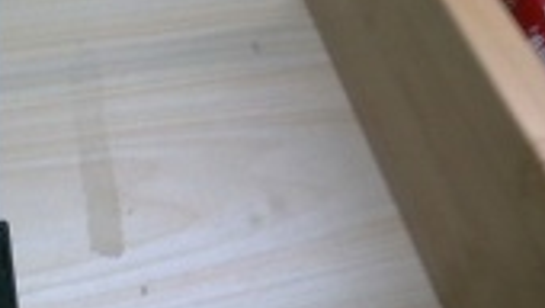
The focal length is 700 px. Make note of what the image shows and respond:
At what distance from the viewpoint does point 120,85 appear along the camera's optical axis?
0.240 meters

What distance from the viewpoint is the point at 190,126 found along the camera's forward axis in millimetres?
229

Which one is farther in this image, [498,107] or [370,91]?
[370,91]

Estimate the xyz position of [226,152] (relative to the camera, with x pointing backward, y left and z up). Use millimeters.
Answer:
(-223, 15, 0)

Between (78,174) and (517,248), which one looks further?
(78,174)

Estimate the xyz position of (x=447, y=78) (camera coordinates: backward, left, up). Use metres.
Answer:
(-0.163, -0.040, 0.017)

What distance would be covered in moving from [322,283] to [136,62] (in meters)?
0.106

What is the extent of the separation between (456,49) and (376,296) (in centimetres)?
7.3

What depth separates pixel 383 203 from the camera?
0.211 meters

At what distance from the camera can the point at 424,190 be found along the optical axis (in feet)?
0.613

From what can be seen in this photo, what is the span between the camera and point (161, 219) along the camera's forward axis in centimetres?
20.7

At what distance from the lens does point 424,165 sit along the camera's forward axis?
7.25 inches

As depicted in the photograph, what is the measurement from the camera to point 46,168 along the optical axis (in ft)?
0.718

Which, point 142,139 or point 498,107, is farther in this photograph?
point 142,139

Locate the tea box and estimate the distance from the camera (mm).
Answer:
[495,248], 154 mm

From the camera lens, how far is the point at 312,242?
7.99 inches
